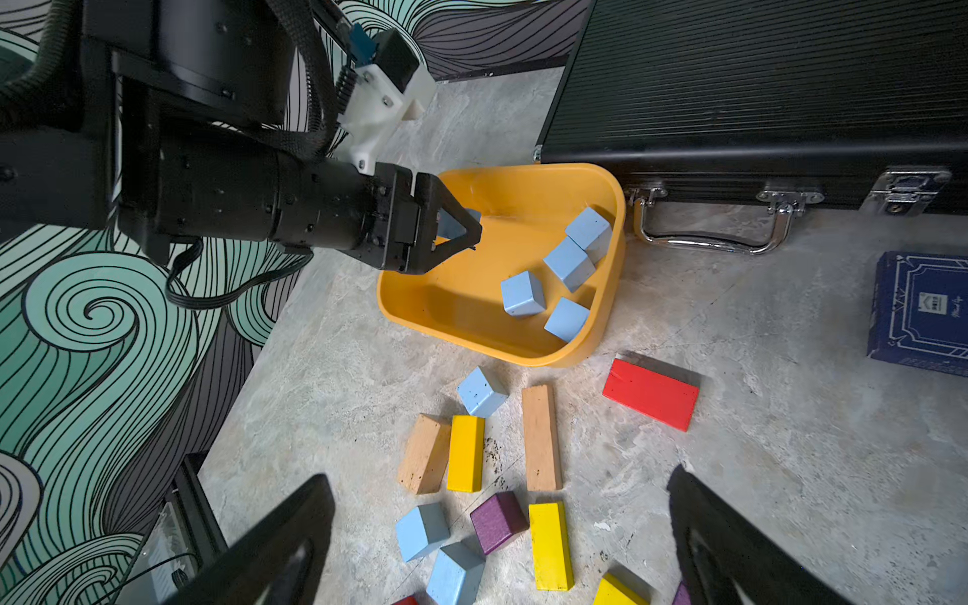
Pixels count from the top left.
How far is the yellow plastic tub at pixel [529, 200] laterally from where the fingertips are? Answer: Right 0.035 m.
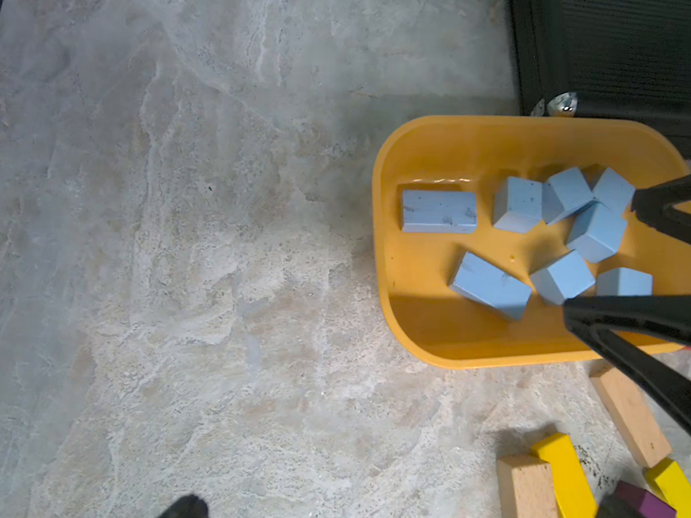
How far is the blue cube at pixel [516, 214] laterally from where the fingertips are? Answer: Right 0.093 m.
